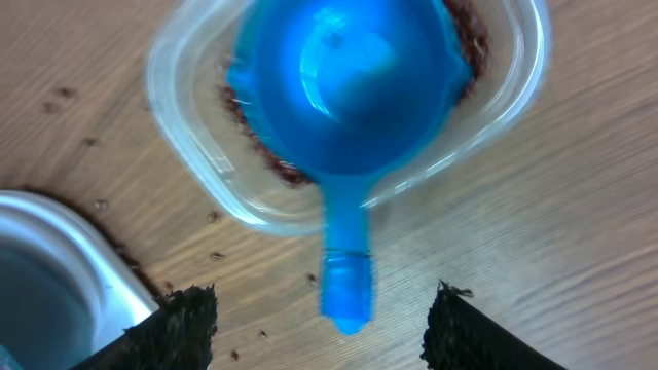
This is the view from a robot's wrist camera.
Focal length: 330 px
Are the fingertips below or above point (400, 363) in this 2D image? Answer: The fingertips appear above point (400, 363) in the 2D image.
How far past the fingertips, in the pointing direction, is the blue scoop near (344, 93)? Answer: Something like 113 millimetres.
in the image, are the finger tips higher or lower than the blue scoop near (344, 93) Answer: In the image, the finger tips appear lower than the blue scoop near (344, 93).
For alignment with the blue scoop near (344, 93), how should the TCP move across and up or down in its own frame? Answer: It's 9 millimetres to the right and 41 millimetres up.
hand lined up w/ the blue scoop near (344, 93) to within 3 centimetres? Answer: no
